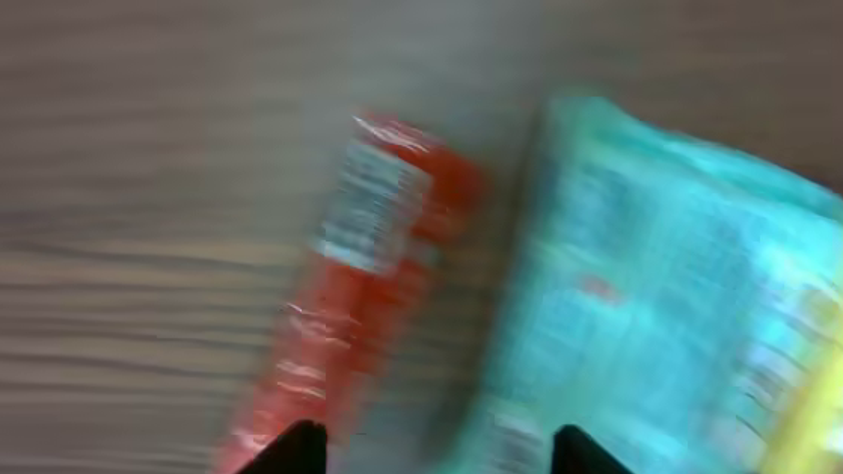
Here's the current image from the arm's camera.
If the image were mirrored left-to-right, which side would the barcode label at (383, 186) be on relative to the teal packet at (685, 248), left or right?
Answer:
right
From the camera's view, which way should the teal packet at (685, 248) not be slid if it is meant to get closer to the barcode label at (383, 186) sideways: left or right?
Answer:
right
